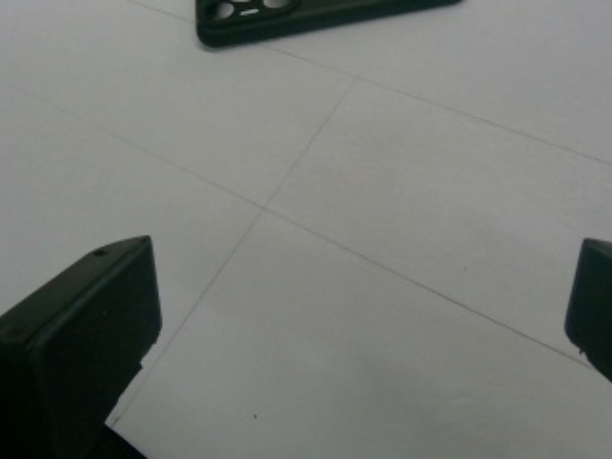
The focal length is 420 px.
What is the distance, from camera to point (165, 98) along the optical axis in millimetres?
241

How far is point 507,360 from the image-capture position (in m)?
0.156

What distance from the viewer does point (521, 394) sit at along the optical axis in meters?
0.151

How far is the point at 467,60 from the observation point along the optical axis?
223mm

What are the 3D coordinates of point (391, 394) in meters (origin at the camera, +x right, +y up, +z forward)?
(0.033, -0.063, 0.158)

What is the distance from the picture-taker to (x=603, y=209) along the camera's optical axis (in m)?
0.176

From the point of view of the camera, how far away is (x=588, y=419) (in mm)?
144

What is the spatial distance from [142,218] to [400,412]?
14.7cm

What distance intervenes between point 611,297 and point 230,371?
13.6cm

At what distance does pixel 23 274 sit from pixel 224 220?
0.099 metres

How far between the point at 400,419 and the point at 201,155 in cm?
15.6

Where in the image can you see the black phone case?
(301, 18)

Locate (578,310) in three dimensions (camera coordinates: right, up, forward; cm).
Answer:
(5.9, -1.8, 8.8)

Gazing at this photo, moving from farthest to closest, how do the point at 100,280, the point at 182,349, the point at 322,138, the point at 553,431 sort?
the point at 322,138 > the point at 182,349 > the point at 553,431 > the point at 100,280

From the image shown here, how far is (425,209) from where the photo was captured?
188 millimetres

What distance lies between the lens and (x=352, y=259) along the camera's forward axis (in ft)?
0.602

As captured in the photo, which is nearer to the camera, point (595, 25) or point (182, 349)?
point (182, 349)

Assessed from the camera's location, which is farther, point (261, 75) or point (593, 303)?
point (261, 75)
